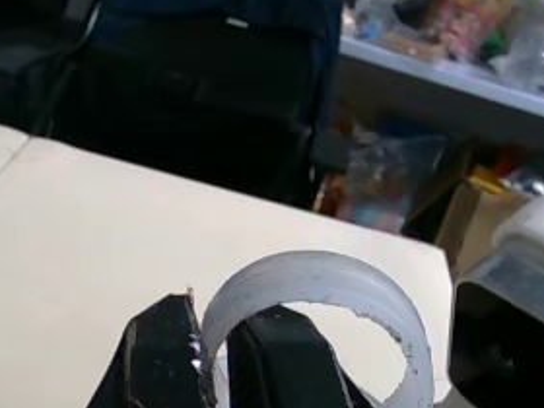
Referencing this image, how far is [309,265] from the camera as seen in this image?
96 millimetres

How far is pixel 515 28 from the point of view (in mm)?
1756

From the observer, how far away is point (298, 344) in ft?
0.262

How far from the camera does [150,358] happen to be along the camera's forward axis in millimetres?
76

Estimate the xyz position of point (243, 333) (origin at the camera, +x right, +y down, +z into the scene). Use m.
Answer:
(-0.003, 0.014, 0.082)

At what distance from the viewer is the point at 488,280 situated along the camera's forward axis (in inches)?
6.24

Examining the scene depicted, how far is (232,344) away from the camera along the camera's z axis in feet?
0.277

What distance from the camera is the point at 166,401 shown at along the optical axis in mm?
71

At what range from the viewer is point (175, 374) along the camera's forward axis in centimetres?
7.5

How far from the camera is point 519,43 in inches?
67.59
